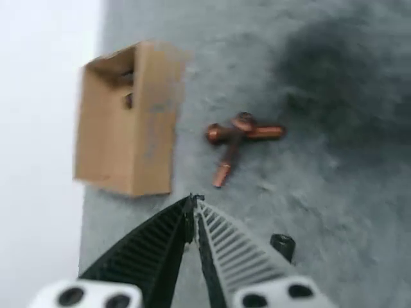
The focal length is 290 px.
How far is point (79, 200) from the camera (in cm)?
48.1
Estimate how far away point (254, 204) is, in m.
0.243
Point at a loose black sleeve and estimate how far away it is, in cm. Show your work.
Pixel: (282, 243)
Edge pixels: (273, 234), (293, 252)
Span in the image = sqrt((293 - 273)^2 + (252 - 234)^2) = 27 px
True span ≈ 1.9 cm
Depth = focal length * true span / span in the image = 290 * 1.9 / 27 = 20.4 cm
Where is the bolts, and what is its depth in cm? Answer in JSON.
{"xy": [239, 138], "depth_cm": 23.8}
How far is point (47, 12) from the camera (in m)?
0.414
